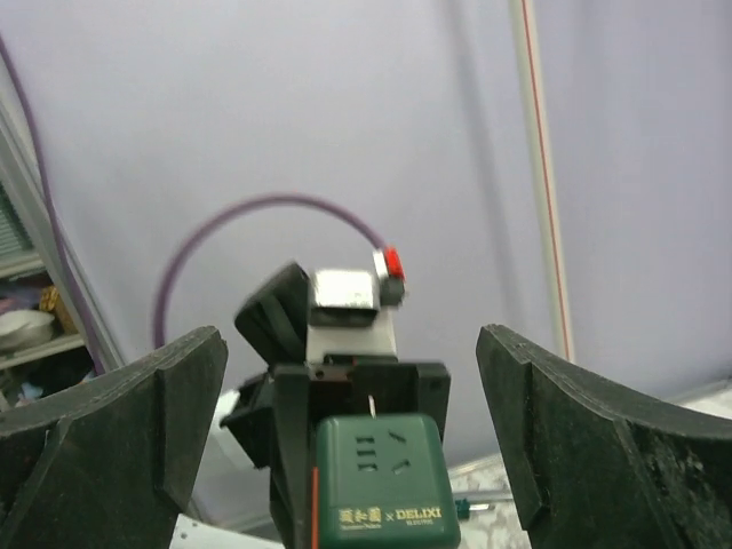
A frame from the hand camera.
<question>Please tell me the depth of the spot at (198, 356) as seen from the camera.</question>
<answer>4.9 inches.</answer>
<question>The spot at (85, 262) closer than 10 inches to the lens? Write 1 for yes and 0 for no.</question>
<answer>0</answer>
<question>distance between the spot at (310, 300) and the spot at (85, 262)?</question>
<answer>20.4 inches.</answer>
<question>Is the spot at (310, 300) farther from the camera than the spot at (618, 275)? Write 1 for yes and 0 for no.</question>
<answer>0</answer>
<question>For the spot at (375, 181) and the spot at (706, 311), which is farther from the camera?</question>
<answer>The spot at (706, 311).</answer>
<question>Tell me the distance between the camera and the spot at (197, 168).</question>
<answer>24.2 inches.</answer>
